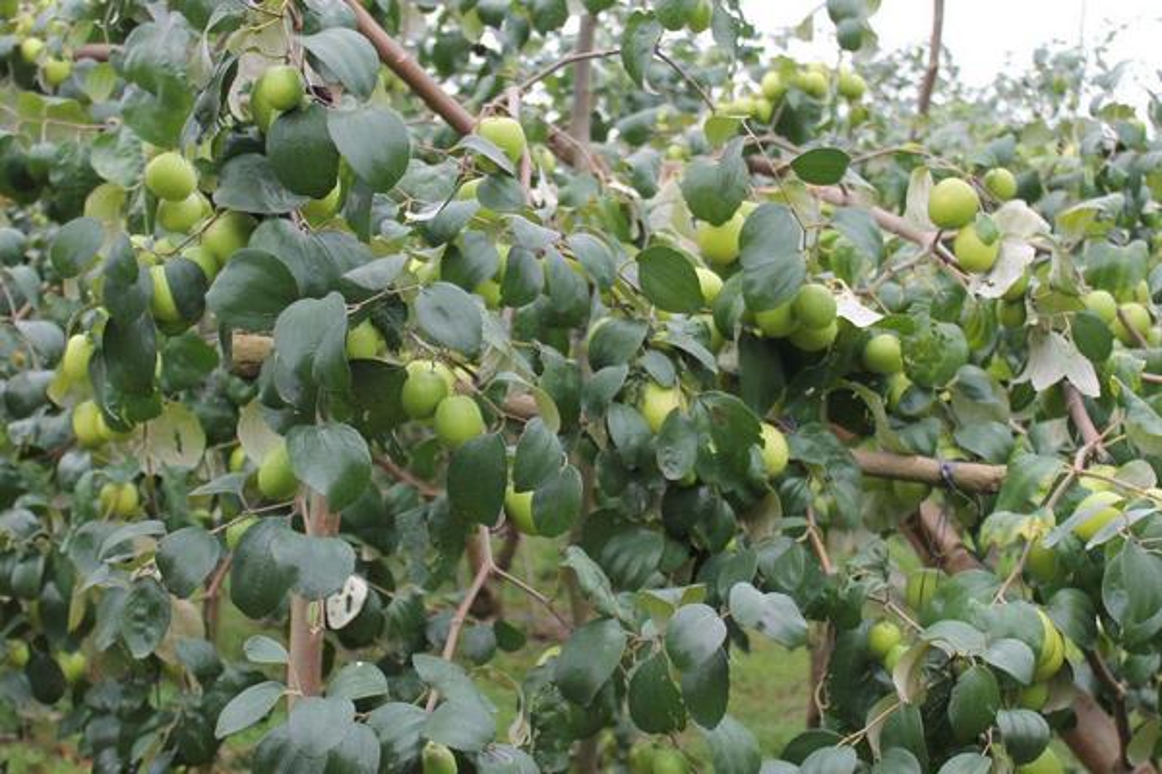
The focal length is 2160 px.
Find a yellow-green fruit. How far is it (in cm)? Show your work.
Location: (1048, 651)
Edge pixels: (1042, 610), (1048, 678)
Size in pixels = sqrt((1048 - 1042)**2 + (678 - 610)**2) = 68 px
Actual size ~ 4.4 cm
Distance = focal length * actual size / size in pixels = 2160 * 4.4 / 68 = 139.8 cm
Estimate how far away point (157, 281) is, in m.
1.304
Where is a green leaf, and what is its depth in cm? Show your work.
Location: (771, 258)
Edge pixels: (767, 308), (773, 206)
Size in pixels = sqrt((773 - 767)**2 + (308 - 206)**2) = 102 px
Actual size ~ 6.6 cm
Distance = focal length * actual size / size in pixels = 2160 * 6.6 / 102 = 139.8 cm
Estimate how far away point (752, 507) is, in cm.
150.8
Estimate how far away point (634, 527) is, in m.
1.492
